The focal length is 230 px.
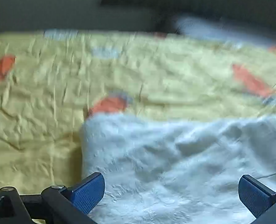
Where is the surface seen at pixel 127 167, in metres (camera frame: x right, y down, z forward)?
(-0.010, 0.051, 0.210)

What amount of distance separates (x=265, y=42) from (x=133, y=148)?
1.185 m

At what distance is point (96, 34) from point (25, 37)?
213 mm

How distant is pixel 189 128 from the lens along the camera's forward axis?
26.0cm

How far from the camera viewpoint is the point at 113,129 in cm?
23.5

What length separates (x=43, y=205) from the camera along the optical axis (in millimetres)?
90

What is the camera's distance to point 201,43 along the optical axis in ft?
2.289

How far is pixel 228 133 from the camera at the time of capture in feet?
0.880

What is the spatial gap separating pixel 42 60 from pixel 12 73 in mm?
78

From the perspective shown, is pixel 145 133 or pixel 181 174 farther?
pixel 145 133

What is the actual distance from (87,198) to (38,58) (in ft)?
1.412

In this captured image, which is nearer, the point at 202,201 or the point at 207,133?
the point at 202,201

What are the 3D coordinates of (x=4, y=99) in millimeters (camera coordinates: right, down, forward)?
(-214, -22, 324)

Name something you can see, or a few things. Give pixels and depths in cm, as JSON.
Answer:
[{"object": "yellow bedspread", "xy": [23, 106], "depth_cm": 31.5}, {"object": "white textured pants", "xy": [184, 158], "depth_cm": 22.8}]

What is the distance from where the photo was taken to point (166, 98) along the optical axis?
1.230ft

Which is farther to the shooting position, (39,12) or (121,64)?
(39,12)

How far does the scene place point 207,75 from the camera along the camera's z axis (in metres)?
0.479

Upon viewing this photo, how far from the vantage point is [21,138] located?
0.260 meters
